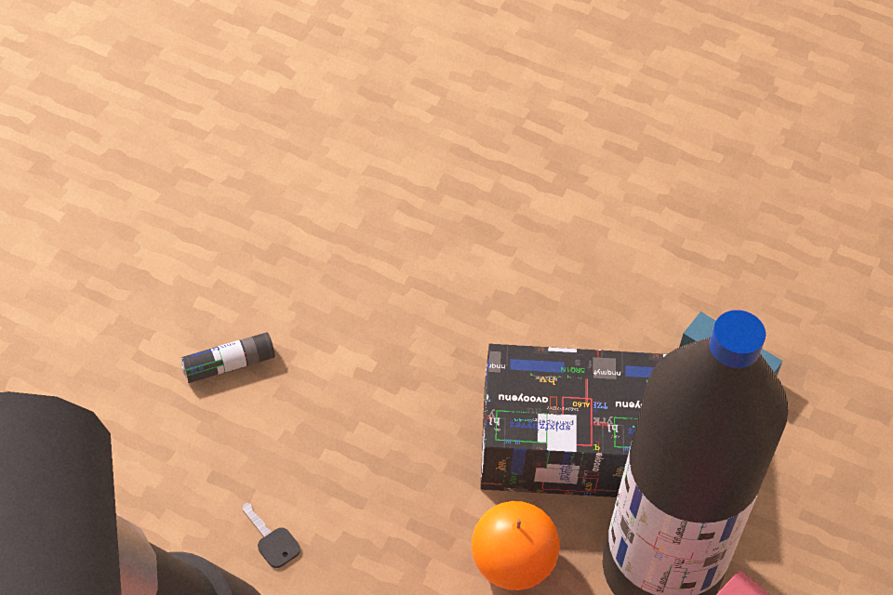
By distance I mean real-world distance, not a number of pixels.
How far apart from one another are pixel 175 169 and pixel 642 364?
44.1 centimetres

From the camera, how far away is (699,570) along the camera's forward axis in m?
1.12

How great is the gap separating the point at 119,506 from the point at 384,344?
0.792ft

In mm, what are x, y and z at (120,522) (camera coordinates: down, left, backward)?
(100, 146, -742)

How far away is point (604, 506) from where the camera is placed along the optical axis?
123.7cm

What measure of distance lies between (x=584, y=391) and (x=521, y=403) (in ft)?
0.16

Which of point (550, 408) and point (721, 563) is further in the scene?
point (550, 408)

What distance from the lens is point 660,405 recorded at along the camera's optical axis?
1.00 metres

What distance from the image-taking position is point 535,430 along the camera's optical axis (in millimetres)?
1196

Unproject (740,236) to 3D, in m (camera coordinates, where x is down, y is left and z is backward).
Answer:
(-0.051, -0.245, -1.383)

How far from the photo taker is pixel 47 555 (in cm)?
65.7

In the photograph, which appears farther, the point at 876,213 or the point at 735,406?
the point at 876,213

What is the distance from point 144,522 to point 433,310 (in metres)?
0.29

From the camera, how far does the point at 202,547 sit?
47.48 inches

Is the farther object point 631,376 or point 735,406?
point 631,376

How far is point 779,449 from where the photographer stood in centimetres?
126.9

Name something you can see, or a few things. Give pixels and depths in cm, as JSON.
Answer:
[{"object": "box", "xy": [560, 417], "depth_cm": 120.3}, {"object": "battery", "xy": [227, 357], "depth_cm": 127.5}]

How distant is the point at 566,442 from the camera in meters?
1.19
